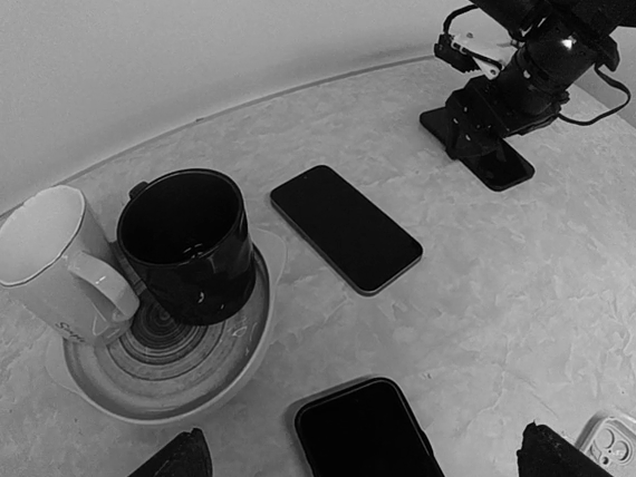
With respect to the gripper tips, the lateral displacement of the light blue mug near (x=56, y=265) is 17.6 cm left.
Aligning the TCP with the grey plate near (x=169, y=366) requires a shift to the left.
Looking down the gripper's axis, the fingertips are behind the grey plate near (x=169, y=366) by 14.0 cm.
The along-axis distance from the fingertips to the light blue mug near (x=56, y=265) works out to 10.1 cm.
